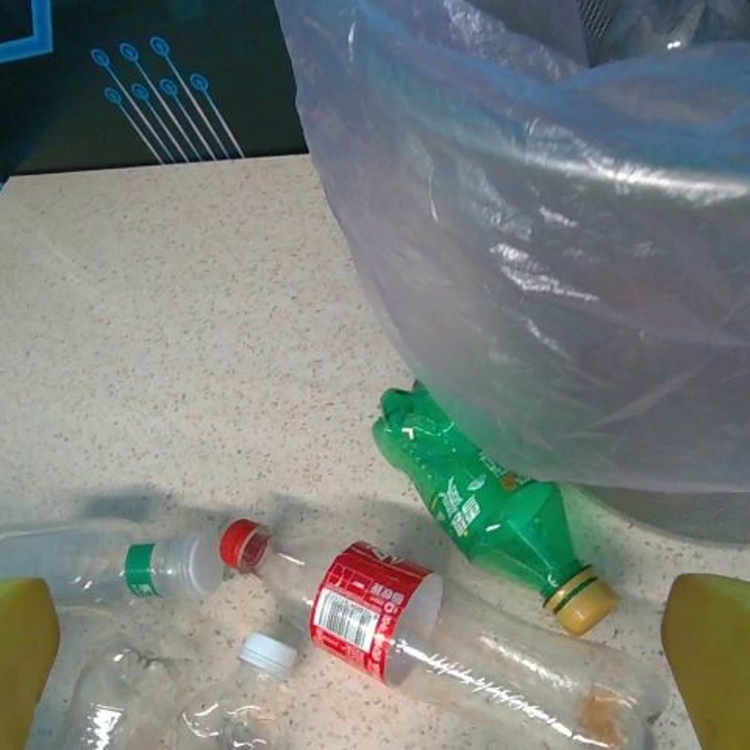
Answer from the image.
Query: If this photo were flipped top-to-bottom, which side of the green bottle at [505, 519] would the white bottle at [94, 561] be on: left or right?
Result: left
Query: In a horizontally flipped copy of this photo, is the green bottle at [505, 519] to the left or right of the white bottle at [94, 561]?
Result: left
